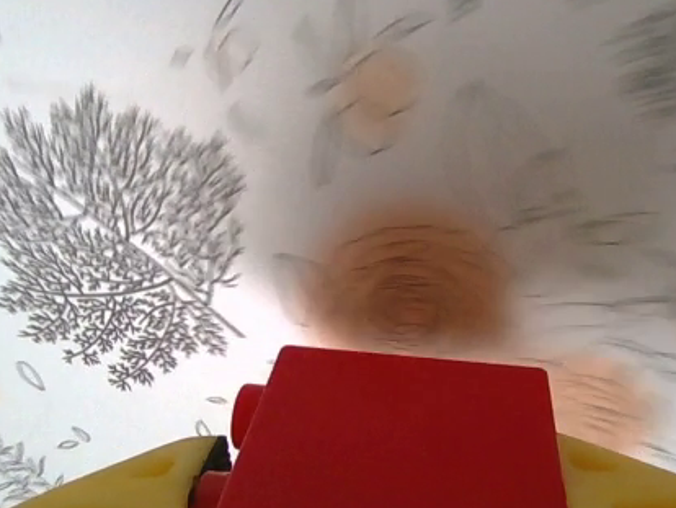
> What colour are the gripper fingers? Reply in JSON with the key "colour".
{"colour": "yellow"}
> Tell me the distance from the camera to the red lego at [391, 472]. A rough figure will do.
7 cm
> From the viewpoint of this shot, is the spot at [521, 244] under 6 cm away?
no
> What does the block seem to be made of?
It seems to be made of plastic.
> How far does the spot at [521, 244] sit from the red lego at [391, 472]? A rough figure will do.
5 cm
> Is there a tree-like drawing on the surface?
Yes, on the left side.
